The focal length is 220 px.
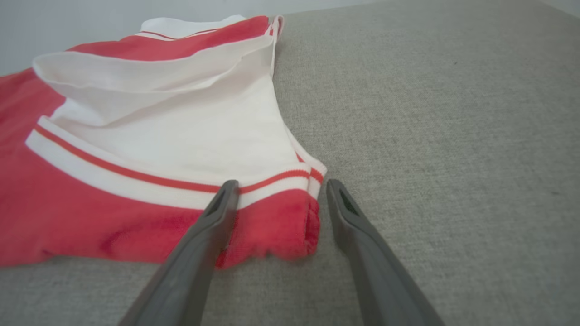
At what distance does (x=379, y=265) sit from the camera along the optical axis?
64 millimetres

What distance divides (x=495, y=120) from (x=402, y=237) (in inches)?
3.44

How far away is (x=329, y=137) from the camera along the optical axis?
0.115 m

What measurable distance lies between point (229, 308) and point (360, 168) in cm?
7.6

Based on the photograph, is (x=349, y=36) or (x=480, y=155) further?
(x=349, y=36)

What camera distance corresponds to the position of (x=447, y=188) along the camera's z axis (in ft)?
0.304

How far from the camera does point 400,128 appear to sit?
114 mm

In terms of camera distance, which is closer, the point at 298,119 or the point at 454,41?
the point at 298,119

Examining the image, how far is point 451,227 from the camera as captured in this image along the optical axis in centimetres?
8.3

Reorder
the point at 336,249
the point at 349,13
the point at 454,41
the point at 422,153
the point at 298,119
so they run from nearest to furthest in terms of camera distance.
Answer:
the point at 336,249 < the point at 422,153 < the point at 298,119 < the point at 454,41 < the point at 349,13

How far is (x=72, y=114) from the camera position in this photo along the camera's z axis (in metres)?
0.137

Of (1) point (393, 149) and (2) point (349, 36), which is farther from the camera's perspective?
(2) point (349, 36)

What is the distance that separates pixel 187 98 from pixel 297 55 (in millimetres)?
88

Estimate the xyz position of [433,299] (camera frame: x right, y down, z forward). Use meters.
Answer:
(0.047, 0.045, 0.071)

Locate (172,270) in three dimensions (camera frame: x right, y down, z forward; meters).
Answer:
(-0.033, 0.030, 0.062)

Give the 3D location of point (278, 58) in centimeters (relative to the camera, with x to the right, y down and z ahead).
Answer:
(-0.8, -8.0, 17.2)

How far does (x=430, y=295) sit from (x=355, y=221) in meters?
0.034

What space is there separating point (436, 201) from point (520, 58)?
0.485ft

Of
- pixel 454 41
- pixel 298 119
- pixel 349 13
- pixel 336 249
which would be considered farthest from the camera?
pixel 349 13

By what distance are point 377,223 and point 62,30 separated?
2.159 feet

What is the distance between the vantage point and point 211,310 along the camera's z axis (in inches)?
2.99

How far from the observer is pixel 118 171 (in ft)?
0.366

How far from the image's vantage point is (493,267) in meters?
0.074
